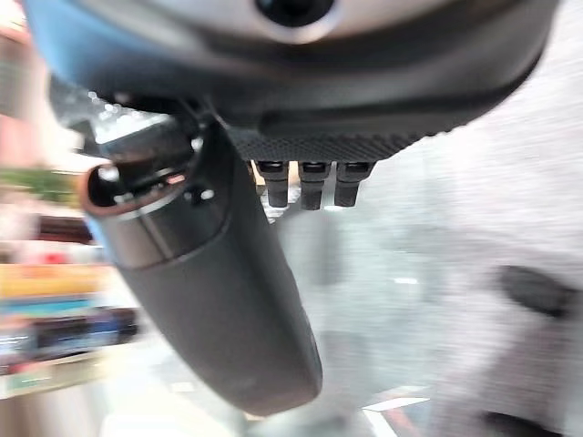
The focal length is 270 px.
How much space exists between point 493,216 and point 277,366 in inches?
24.56

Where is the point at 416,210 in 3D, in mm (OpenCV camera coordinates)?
(293, -37, 638)

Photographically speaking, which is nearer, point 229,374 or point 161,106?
point 161,106

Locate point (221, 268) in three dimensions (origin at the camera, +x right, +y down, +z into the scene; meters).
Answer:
(-0.016, 0.010, 0.064)

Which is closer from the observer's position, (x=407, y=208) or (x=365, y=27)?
(x=365, y=27)

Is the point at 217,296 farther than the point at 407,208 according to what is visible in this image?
No

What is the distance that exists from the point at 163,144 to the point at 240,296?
0.128 feet

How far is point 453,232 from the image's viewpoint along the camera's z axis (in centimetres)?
59.2

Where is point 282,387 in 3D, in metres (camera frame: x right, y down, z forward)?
(-0.002, 0.057, 0.099)

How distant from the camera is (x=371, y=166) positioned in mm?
124

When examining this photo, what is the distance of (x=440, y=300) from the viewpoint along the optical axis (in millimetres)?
598

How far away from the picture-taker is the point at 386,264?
663mm

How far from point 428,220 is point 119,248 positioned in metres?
0.664

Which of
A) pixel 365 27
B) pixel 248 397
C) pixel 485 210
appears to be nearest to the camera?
pixel 365 27

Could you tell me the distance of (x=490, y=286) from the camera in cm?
54.8

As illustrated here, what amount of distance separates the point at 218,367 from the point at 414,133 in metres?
0.081

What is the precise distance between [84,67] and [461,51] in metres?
0.061

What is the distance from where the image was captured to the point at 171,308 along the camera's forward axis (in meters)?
0.065

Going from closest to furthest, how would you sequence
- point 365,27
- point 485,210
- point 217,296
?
point 365,27 < point 217,296 < point 485,210

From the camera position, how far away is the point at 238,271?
0.219ft

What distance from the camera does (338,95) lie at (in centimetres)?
5.0

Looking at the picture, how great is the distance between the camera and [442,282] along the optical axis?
599 mm

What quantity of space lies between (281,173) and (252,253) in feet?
0.239
